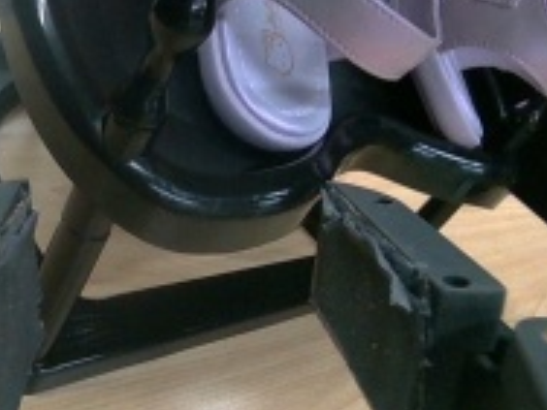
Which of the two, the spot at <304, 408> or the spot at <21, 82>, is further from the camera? the spot at <304, 408>
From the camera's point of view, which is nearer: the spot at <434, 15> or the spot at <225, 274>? the spot at <434, 15>
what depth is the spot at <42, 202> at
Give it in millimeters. about 296 mm
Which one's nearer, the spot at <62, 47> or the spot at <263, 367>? the spot at <62, 47>
